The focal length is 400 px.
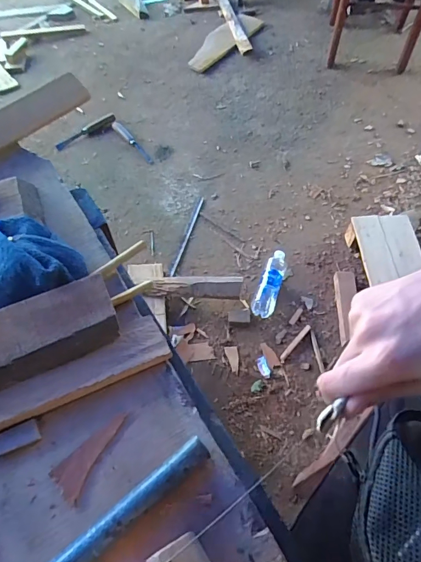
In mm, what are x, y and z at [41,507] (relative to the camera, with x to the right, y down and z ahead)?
(-136, 183, 323)

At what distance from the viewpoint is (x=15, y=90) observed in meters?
1.760

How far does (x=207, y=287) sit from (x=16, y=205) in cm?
68.7

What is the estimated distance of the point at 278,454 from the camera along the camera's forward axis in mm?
969

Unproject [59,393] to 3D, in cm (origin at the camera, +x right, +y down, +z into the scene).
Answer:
(-13.4, 9.9, 35.2)

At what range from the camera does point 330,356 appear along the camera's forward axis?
1078mm

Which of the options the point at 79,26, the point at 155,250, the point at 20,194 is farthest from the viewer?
the point at 79,26

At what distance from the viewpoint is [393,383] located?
0.278 meters

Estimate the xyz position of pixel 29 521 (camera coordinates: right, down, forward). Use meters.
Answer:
(-0.144, 0.191, 0.318)

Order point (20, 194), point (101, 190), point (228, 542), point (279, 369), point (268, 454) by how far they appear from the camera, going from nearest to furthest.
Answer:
point (228, 542) → point (20, 194) → point (268, 454) → point (279, 369) → point (101, 190)

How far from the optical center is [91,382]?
359 mm

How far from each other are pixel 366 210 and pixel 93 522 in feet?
4.093

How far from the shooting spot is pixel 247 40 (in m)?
1.810

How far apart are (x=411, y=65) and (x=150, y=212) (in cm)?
131.3

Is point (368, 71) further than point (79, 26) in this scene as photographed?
No

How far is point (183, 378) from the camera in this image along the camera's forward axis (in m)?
0.379

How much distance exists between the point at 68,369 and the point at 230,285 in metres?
0.757

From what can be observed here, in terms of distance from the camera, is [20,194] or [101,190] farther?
[101,190]

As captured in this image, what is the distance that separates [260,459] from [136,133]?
1225 mm

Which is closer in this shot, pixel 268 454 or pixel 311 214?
pixel 268 454

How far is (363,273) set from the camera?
119.2cm

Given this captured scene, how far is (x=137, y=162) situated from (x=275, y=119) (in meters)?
0.565

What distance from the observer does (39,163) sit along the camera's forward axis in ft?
1.723
